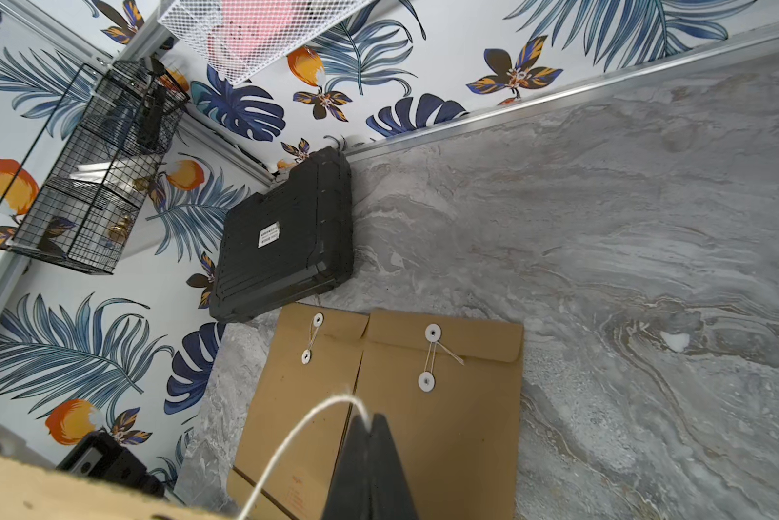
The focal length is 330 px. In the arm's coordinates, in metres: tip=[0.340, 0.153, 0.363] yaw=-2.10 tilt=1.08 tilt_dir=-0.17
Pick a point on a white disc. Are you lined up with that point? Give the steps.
White disc: pixel (426, 379)
Going straight down, the gripper lands at: (555, 443)
Error right in the image ~ -0.147 m
Error up in the image ~ 0.073 m
Image right, in the arm's axes = (cos(yaw), sin(yaw)) = (cos(-2.10), sin(-2.10)) = (-0.505, -0.863)
Image up, in the arm's axes = (-sin(yaw), cos(yaw)) = (0.863, -0.505)
Move = error right * image right + error up * image up = -0.147 * (-0.505, -0.863) + 0.073 * (0.863, -0.505) = (0.137, 0.090) m
Goal = tip + move = (0.340, 0.153) + (0.137, 0.090) = (0.477, 0.243) m
Length of the move = sqrt(0.137**2 + 0.090**2) = 0.164 m
Lined up (within 0.02 m)? 0.164 >= 0.02, so no
